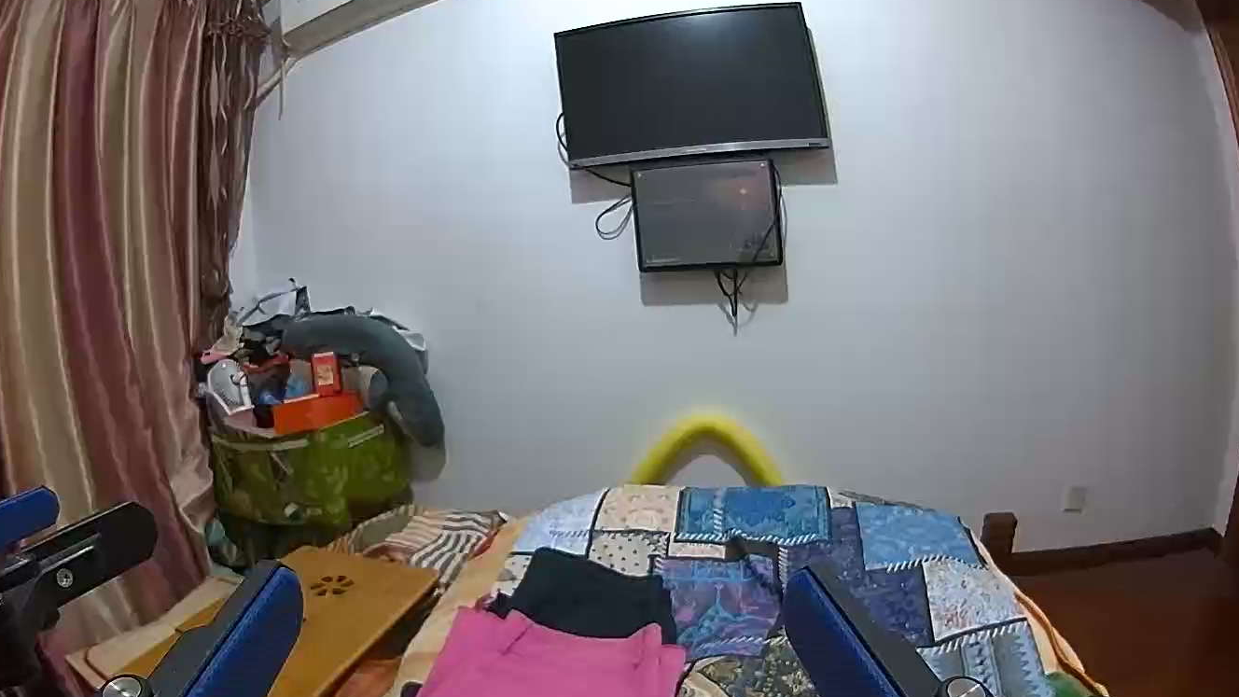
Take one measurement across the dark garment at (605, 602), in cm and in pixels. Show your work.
Real span ≈ 18.7 cm
Endpoints: (520, 581), (674, 619)
Span in the image = sqrt((674 - 520)^2 + (619 - 581)^2) = 159 px
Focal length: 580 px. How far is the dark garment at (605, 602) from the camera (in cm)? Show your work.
Depth = focal length * real span / span in the image = 580 * 18.7 / 159 = 68.2 cm
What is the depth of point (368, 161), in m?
1.798
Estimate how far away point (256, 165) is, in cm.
198.8
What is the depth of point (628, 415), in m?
1.680
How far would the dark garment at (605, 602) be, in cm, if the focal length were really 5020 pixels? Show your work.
Depth = focal length * real span / span in the image = 5020 * 18.7 / 159 = 590.4 cm
